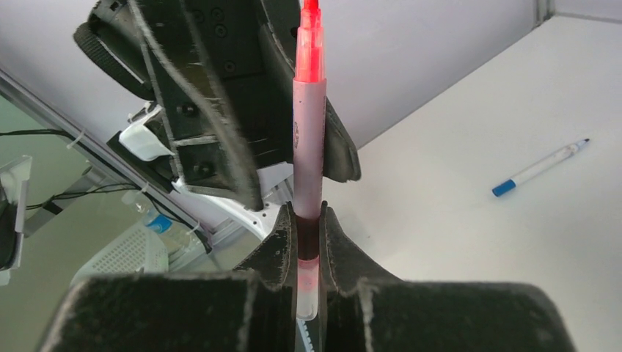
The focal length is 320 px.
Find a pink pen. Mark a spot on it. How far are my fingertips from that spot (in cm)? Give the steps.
Where the fingertips would meet: pixel (310, 212), depth ≈ 14.9 cm
Pink pen: pixel (309, 78), depth ≈ 9.9 cm
Forward = object depth - fingertip depth = 9.9 - 14.9 = -5.0 cm
Right of the fingertips ≈ 0.0 cm
Down from the fingertips ≈ -4.7 cm
Distance = sqrt(forward^2 + right^2 + down^2) = sqrt((-5.0)^2 + 0.0^2 + (-4.7)^2) = 6.9 cm
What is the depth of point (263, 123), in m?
0.170
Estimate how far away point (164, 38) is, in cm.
13.0
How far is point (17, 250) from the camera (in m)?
0.460
